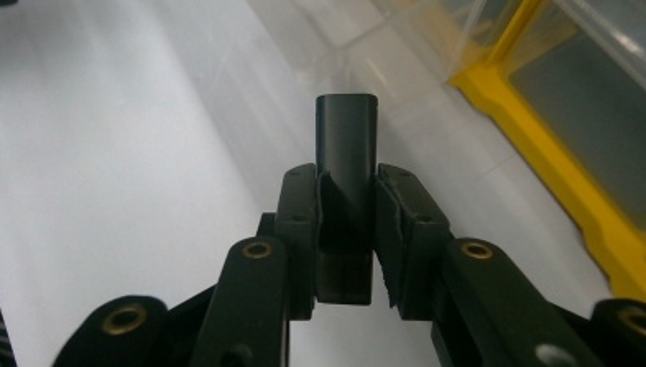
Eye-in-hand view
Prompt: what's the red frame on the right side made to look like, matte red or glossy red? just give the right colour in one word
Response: Yellow

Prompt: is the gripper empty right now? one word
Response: No

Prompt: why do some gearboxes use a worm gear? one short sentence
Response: It gives a large speed reduction in a compact space and often resists being back-driven.

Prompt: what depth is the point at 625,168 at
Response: 15.7 centimeters

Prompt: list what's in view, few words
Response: black gripper, dark bar-shaped object, clear plastic, yellow-framed container, pale surface

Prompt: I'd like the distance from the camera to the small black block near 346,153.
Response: 9.1 centimeters

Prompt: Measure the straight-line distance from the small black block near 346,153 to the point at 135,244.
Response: 17.2 centimeters

